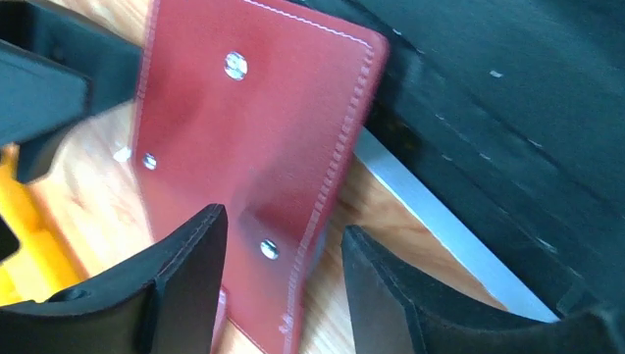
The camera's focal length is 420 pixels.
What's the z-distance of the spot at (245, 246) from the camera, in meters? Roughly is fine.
0.17 m

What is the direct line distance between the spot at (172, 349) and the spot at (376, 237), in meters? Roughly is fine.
0.08 m

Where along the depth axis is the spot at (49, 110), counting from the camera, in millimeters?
131 mm

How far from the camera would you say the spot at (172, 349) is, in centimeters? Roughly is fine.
8 cm

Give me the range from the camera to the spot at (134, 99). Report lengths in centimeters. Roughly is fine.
19 cm

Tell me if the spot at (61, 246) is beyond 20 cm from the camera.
Yes

